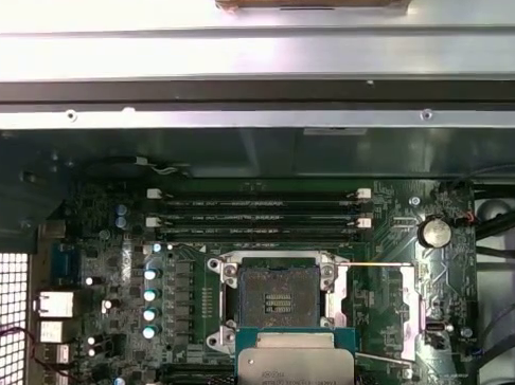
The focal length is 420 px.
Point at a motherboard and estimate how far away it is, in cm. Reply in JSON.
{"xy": [183, 261], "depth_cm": 30.3}
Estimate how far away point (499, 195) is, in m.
0.320
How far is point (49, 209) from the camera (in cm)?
25.9
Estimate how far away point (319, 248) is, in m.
0.304
